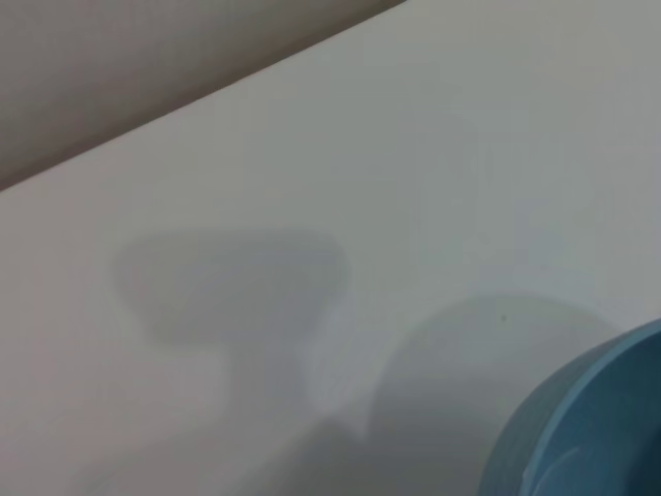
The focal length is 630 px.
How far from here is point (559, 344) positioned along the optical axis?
287 mm

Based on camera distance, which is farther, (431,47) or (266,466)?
(431,47)

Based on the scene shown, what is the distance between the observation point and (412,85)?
342 millimetres

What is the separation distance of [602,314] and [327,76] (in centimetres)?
18.3

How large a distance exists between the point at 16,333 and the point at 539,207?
9.82 inches

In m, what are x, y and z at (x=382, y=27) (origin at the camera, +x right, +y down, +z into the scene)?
(0.033, -0.126, 0.357)

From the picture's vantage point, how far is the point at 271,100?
0.330m

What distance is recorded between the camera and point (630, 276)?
30.4cm

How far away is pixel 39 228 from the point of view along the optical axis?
291 millimetres

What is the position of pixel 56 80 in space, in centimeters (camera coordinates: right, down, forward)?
(-13.0, -8.3, 30.9)

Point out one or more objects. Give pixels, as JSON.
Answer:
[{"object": "bowl", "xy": [578, 428]}]

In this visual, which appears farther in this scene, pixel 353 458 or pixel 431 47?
pixel 431 47

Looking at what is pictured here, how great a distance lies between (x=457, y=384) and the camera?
0.275m

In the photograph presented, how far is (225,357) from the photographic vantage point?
27.2cm

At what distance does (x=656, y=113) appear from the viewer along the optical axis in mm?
346

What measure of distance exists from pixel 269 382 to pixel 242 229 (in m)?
0.074

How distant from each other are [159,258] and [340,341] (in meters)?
0.091
